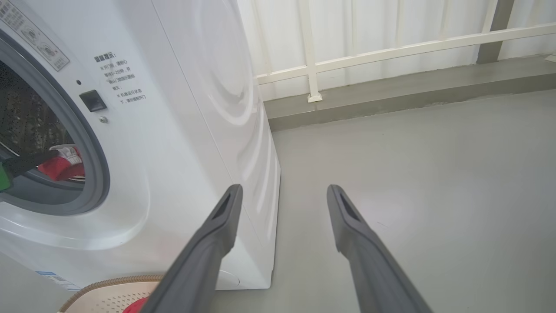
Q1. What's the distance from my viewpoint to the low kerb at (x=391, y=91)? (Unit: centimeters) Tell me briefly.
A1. About 103.9 centimeters.

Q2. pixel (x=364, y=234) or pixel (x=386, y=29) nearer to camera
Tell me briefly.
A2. Pretty sure it's pixel (x=364, y=234).

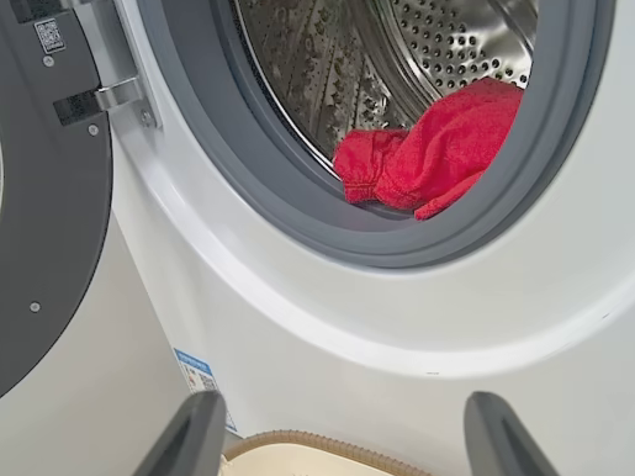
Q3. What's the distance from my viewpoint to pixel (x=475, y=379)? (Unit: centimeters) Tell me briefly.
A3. About 39.7 centimeters.

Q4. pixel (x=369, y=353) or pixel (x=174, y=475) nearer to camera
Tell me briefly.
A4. Pretty sure it's pixel (x=174, y=475).

